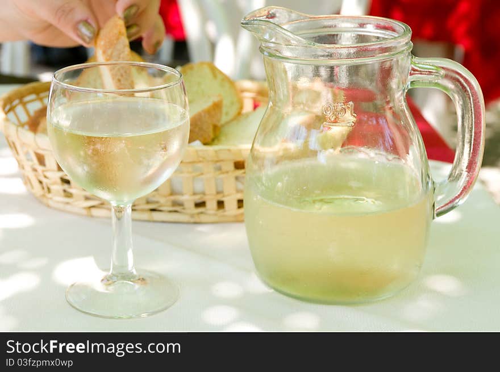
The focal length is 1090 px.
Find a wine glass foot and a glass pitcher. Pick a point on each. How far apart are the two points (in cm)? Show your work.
Wine glass foot: at (124, 296), depth ≈ 67.2 cm
Glass pitcher: at (348, 157), depth ≈ 66.4 cm
Offset across the image ≈ 16.2 cm
Depth offset = 67.2 - 66.4 = 0.8 cm
Distance = √(offset across the image² + depth offset²) = √(16.2² + 0.8²) = 16.2 cm
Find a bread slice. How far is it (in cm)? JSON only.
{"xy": [114, 52], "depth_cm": 81.6}
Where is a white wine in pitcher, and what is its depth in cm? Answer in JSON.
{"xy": [338, 228], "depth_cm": 63.5}
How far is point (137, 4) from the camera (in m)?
0.851
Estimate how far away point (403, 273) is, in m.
0.663
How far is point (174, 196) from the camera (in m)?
0.782
